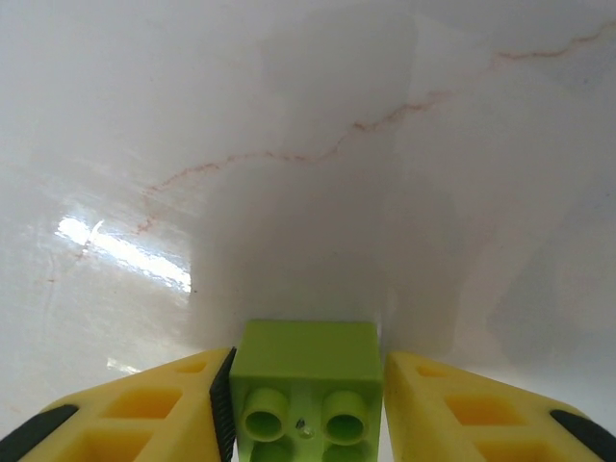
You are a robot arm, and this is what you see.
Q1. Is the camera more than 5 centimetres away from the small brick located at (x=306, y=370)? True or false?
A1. True.

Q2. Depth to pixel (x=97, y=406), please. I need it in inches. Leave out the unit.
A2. 2.5

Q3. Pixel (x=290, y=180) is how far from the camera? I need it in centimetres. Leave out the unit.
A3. 8.0

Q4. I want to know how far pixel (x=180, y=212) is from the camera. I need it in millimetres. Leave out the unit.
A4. 85

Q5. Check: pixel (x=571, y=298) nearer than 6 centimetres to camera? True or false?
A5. False.

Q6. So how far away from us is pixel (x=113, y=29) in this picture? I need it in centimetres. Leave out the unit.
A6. 7.1

